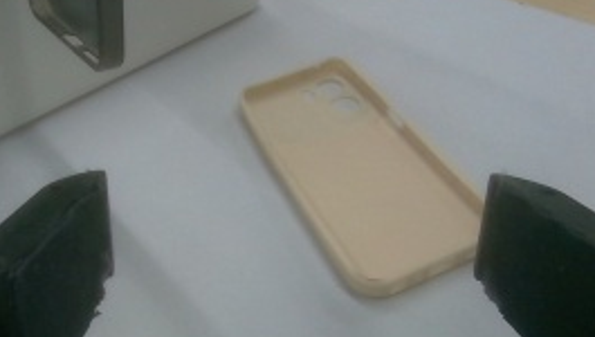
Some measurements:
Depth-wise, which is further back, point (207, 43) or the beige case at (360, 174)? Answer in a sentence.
When point (207, 43) and the beige case at (360, 174) are compared by camera distance, the farther is point (207, 43).

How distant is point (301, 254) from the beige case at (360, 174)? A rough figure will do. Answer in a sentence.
The segment joining the beige case at (360, 174) and point (301, 254) has a length of 6 cm.

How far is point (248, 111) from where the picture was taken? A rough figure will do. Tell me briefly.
Point (248, 111) appears at a camera distance of 31 cm.

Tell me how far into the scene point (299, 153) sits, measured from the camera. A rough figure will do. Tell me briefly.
Looking through the camera, point (299, 153) is about 29 cm away.

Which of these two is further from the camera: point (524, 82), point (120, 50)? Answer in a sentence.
Between point (120, 50) and point (524, 82), the one that lies farther from the camera is point (524, 82).

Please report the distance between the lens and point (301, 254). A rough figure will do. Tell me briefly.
The range from the camera to point (301, 254) is 24 cm.

